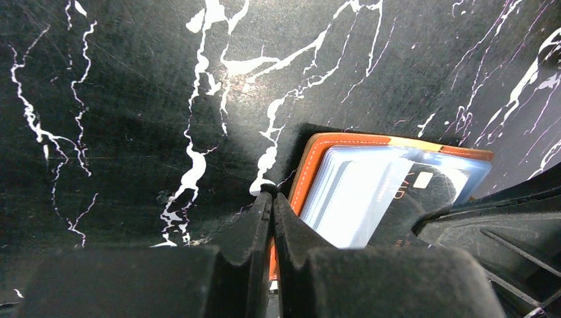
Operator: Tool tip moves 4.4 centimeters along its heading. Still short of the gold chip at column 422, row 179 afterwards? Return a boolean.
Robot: False
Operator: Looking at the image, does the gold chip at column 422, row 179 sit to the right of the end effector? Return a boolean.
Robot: True
